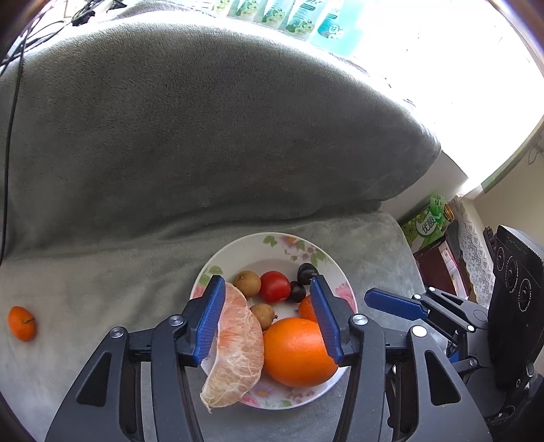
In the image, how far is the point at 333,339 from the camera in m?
0.071

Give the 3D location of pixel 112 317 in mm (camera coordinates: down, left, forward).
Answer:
(84, 144, 140)

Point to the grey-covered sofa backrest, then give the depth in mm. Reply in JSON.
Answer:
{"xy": [203, 119], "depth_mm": 126}

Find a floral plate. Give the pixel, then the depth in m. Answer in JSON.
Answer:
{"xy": [272, 246], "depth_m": 0.217}

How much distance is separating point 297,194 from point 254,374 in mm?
195

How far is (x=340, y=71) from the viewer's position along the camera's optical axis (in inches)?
4.96

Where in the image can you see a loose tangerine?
[22,322]

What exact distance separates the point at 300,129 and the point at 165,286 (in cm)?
18.8

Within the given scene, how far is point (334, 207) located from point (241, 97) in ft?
0.744

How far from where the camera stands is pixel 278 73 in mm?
112

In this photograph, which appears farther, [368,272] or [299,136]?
[368,272]

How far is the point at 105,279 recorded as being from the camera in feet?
0.498

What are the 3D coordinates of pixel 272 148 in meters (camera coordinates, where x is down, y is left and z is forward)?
(-0.067, -0.003, 0.173)

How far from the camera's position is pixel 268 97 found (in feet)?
0.416

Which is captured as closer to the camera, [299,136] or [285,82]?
[285,82]

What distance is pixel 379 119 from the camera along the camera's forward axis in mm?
174

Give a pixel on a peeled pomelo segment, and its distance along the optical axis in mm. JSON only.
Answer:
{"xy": [236, 346], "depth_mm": 137}

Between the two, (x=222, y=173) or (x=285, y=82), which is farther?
(x=222, y=173)

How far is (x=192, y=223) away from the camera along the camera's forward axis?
0.736 ft

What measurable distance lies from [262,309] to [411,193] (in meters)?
0.620

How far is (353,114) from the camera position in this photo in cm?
16.1
